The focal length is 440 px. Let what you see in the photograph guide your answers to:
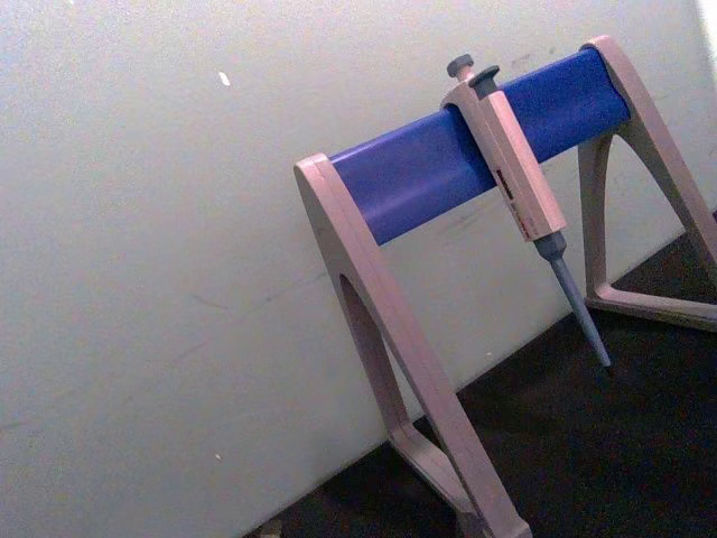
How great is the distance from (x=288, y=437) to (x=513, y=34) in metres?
0.430

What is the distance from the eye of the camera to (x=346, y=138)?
1.234 ft

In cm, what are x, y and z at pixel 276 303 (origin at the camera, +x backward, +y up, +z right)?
(-38.1, -3.5, -7.3)

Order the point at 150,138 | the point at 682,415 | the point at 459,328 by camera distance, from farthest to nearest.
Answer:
1. the point at 459,328
2. the point at 150,138
3. the point at 682,415

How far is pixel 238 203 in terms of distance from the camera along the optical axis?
357 mm

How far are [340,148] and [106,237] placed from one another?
19.5 cm

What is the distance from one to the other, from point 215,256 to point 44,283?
123 mm

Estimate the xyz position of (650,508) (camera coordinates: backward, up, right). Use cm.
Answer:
(-20.8, -11.7, 13.8)

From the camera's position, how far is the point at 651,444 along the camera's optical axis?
9.28 inches

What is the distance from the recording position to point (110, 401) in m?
0.352

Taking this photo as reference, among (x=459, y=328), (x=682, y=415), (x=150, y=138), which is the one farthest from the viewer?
(x=459, y=328)

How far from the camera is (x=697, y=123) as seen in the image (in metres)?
0.495

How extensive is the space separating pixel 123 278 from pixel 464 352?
0.318 metres

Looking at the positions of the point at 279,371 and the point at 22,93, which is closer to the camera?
the point at 22,93

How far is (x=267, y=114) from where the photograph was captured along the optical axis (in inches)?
13.83

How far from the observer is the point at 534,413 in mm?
300

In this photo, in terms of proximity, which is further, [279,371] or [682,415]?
[279,371]

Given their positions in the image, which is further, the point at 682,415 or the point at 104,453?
the point at 104,453

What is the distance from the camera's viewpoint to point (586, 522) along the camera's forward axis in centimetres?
21.3

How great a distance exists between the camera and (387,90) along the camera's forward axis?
1.248 feet

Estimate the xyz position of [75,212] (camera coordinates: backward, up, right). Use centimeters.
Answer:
(-32.1, 3.7, -20.9)

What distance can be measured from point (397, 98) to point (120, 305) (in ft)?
0.934

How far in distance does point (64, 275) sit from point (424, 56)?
13.39 inches
